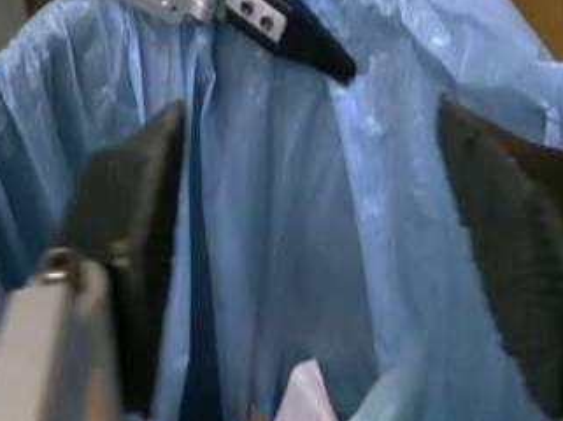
foreground pick, the spot at pixel (246, 200) vs the spot at pixel (93, 55):
The spot at pixel (93, 55)
the bag near (365, 169) distance from lens:
26.5 cm
the spot at pixel (6, 130) camera depth:
22.4 cm
